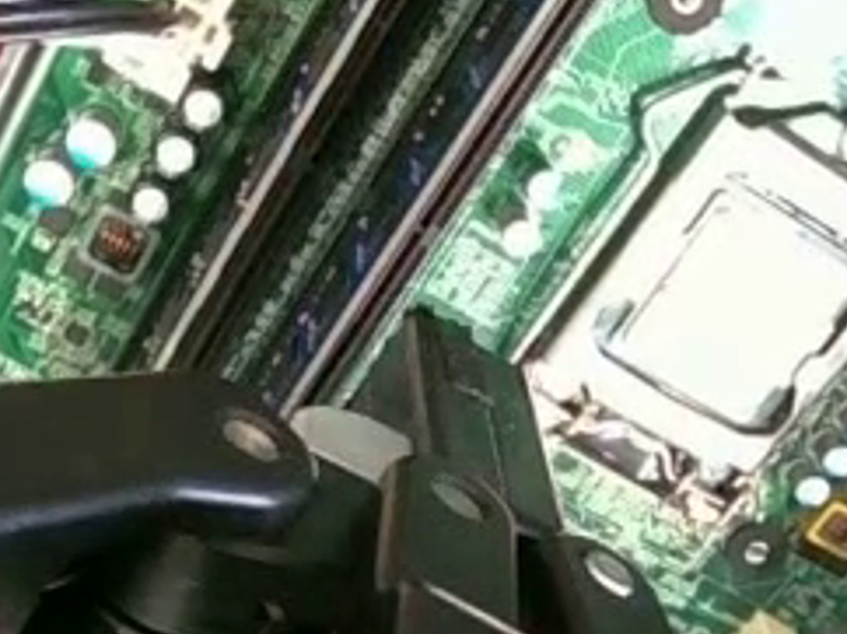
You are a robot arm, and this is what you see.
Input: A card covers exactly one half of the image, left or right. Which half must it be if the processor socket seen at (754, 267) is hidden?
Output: Right.
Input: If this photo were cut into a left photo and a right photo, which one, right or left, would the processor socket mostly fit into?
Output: Right.
